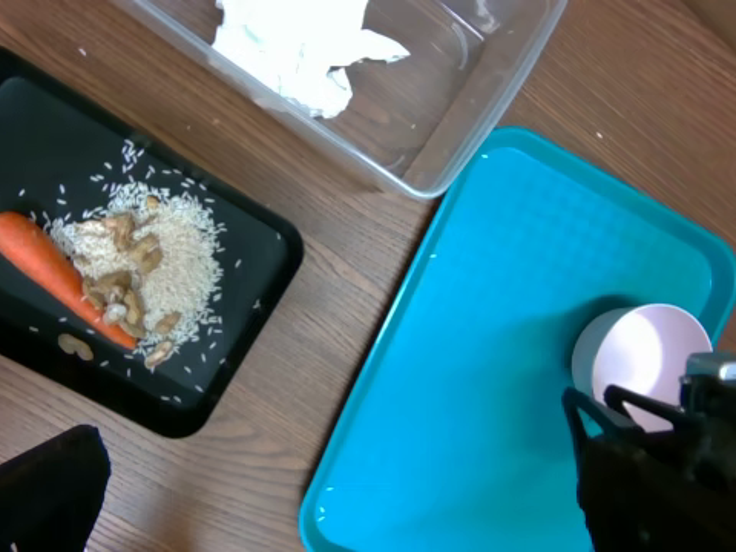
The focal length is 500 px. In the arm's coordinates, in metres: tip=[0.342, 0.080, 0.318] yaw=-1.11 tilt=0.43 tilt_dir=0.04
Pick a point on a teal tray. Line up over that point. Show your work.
Teal tray: at (552, 247)
Going straight down, the gripper lands at: (272, 293)
Error right in the image ≈ 0.251 m
Error up in the image ≈ 0.041 m
Image right, in the arm's axes = (cos(yaw), sin(yaw)) = (cos(-1.11), sin(-1.11)) = (0.445, -0.896)
Image up, in the arm's axes = (-sin(yaw), cos(yaw)) = (0.896, 0.445)
Move = error right × image right + error up × image up = 0.251 × (0.445, -0.896) + 0.041 × (0.896, 0.445) = (0.148, -0.207) m
Goal = tip + move = (0.342, 0.080) + (0.148, -0.207) = (0.490, -0.127) m
Length of the move = √(0.148² + (-0.207)²) = 0.254 m
Already lined up (within 0.02 m)? 0.254 ≥ 0.02, so no
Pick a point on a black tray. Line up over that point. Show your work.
Black tray: at (8, 137)
Going straight down, the gripper lands at: (272, 293)
Error right in the image ≈ -0.197 m
Error up in the image ≈ 0.118 m
Image right, in the arm's axes = (cos(yaw), sin(yaw)) = (cos(-1.11), sin(-1.11)) = (0.445, -0.896)
Image up, in the arm's axes = (-sin(yaw), cos(yaw)) = (0.896, 0.445)
Move = error right × image right + error up × image up = -0.197 × (0.445, -0.896) + 0.118 × (0.896, 0.445) = (0.018, 0.229) m
Goal = tip + move = (0.342, 0.080) + (0.018, 0.229) = (0.360, 0.309) m
Length of the move = √(0.018² + 0.229²) = 0.230 m
Already lined up (within 0.02 m)? 0.230 ≥ 0.02, so no
